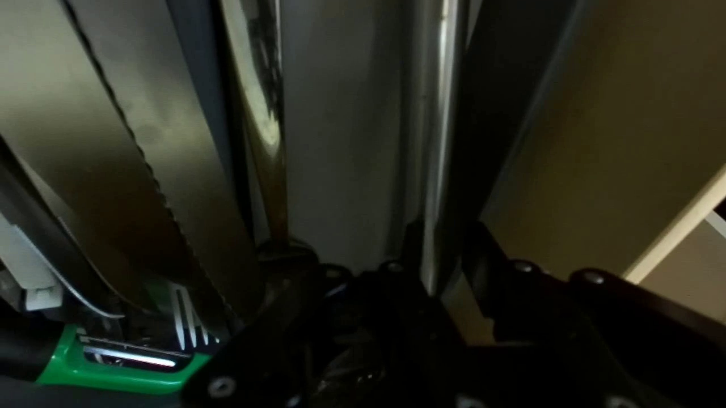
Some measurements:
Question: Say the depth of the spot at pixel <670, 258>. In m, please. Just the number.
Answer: 0.582

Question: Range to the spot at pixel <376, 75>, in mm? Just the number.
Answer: 165

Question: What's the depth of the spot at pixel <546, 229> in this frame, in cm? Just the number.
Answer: 17.9

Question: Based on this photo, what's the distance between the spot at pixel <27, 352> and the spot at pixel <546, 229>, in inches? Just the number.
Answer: 8.9

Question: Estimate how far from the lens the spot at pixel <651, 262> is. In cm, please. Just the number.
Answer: 14.4

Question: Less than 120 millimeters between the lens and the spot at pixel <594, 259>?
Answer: no

